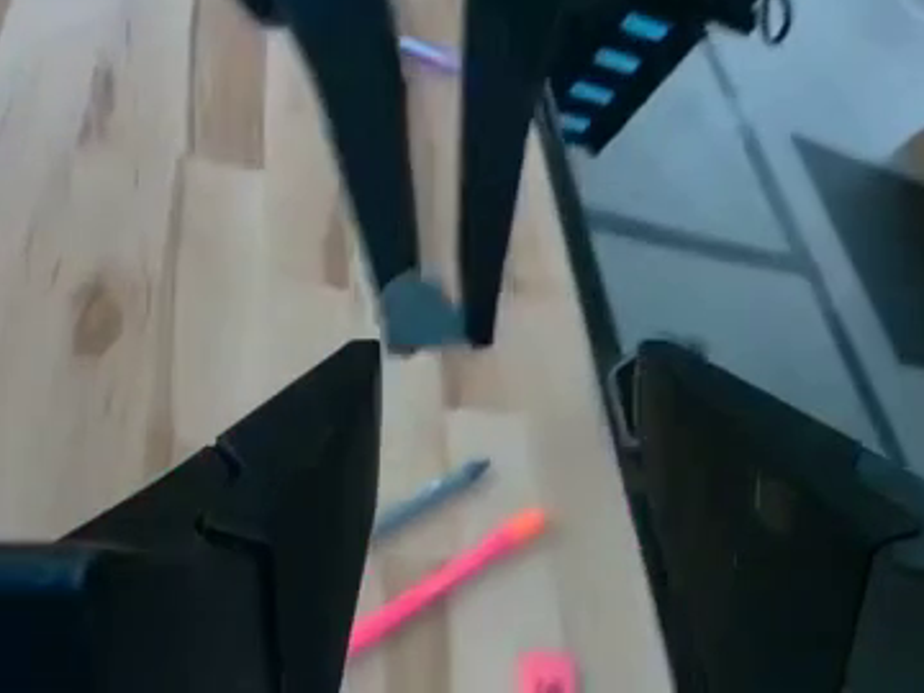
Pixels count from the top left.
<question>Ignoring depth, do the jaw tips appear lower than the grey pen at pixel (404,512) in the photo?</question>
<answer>No.</answer>
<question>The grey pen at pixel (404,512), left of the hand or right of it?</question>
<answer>Hmm, left.</answer>
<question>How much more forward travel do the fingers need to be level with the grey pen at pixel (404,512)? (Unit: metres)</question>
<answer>Looks like 0.190 m.</answer>
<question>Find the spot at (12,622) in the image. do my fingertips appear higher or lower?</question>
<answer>In the image, the fingertips appear higher than the spot at (12,622).</answer>
